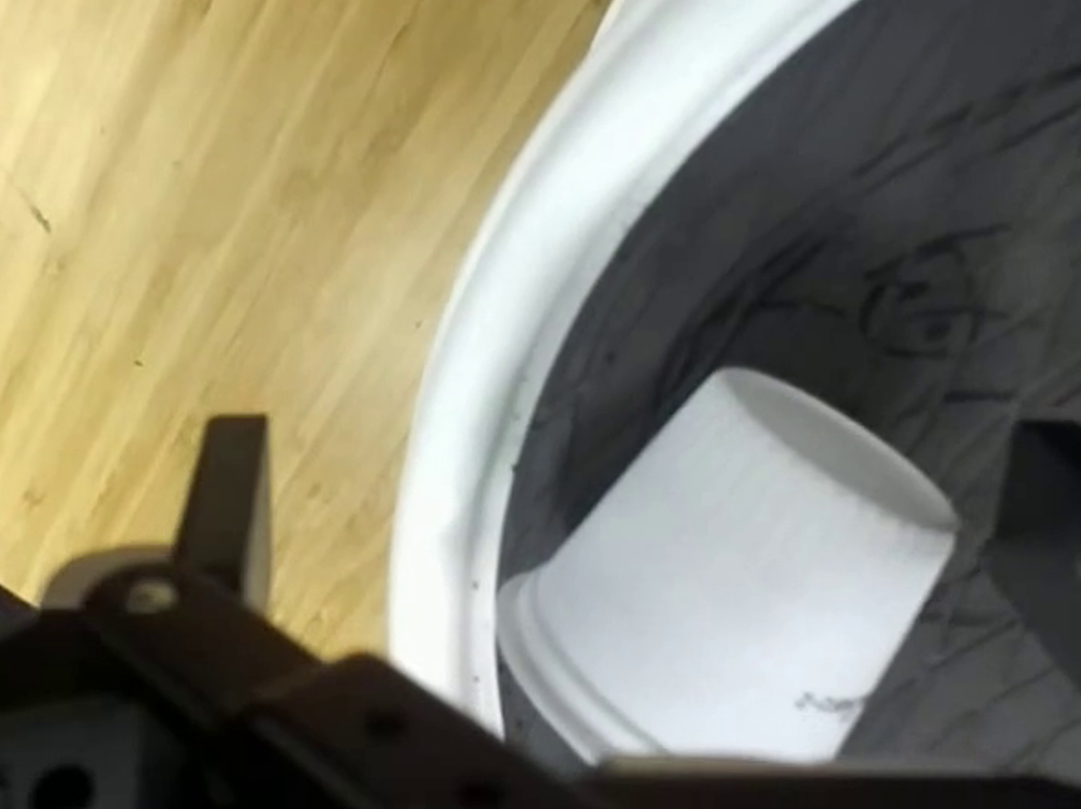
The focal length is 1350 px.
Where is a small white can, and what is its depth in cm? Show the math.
Position in the image: (733, 569)
Endpoints: (617, 483), (857, 718)
Size in pixels = √((857 − 617)² + (718 − 483)²) = 336 px
Physical size ≈ 3.9 cm
Distance = focal length × physical size ÷ size in pixels = 1350 × 3.9 ÷ 336 = 15.7 cm
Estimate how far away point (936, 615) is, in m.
0.193
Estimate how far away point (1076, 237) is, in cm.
16.6
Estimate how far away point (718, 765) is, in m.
0.098
